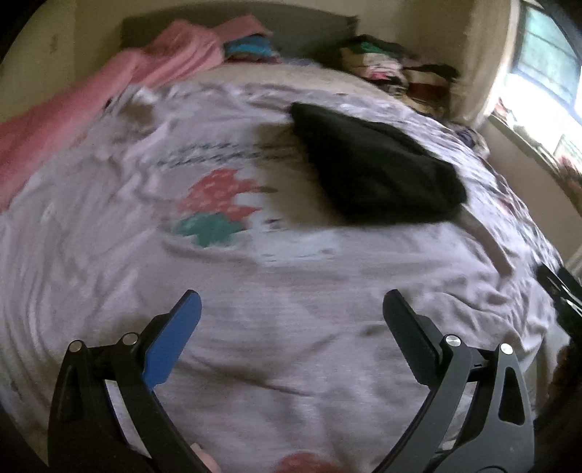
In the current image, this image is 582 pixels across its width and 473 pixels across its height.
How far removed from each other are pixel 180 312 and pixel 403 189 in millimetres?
206

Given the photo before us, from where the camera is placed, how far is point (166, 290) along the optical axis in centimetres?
13.8

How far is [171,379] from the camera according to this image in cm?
10.0

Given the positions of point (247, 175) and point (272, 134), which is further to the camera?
point (272, 134)

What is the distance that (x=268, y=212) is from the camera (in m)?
0.210

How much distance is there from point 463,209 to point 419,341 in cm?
28.3

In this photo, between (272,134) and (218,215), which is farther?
(272,134)

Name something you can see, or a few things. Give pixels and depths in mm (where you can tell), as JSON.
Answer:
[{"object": "bed", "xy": [291, 345], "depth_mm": 128}, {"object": "pink blanket", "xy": [109, 94]}, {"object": "black garment", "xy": [375, 174], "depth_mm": 193}]

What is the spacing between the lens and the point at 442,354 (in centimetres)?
5.7

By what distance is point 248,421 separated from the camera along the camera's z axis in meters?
0.091

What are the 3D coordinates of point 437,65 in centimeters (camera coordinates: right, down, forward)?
(129.5, -146.6, 123.4)

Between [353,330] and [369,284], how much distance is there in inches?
1.63

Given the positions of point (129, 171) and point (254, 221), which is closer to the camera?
point (254, 221)

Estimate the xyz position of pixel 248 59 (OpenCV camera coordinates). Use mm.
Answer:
(-294, -1208, 1210)

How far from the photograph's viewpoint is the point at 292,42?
1.387 metres

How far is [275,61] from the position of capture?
4.204ft

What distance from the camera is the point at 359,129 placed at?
25.9 cm

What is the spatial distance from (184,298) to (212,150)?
0.234 m
